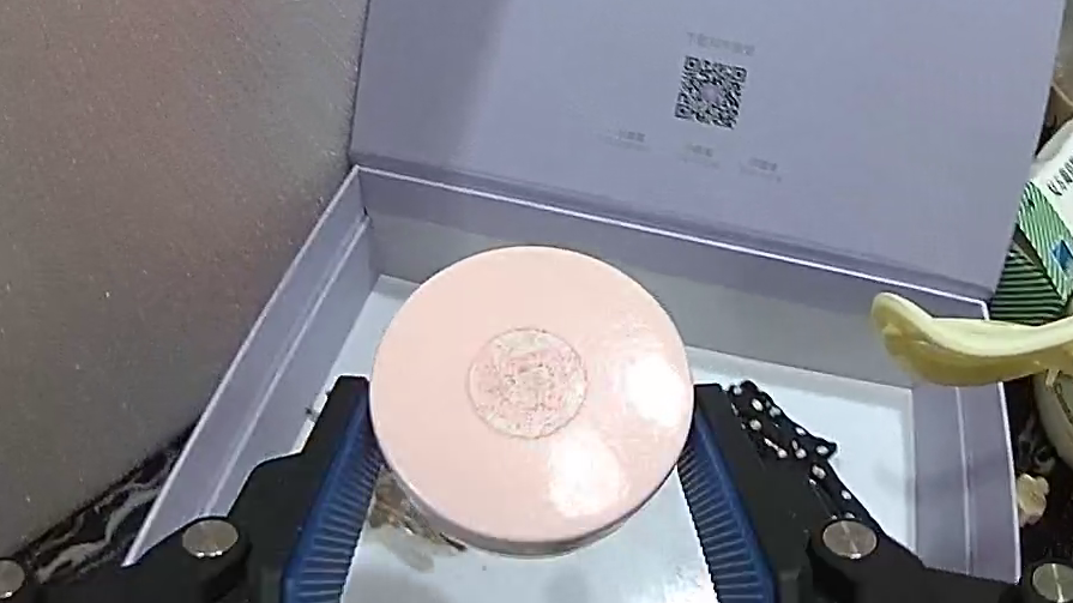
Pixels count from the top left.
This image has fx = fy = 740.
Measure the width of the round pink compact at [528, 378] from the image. 4.9 centimetres
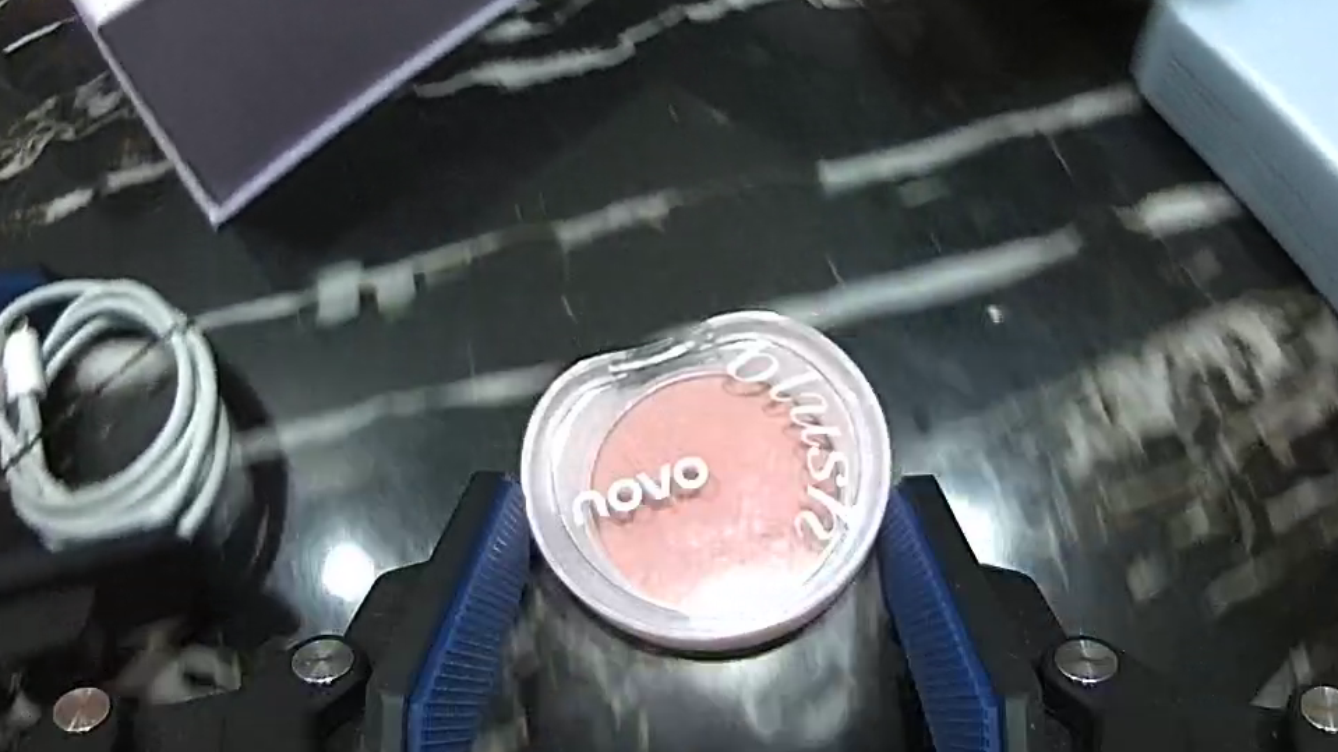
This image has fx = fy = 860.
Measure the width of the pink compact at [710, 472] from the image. 5.5 centimetres
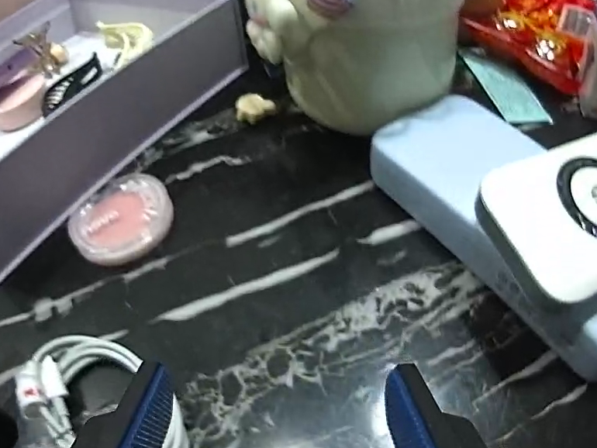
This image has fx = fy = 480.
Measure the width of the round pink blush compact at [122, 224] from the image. 5.4 centimetres
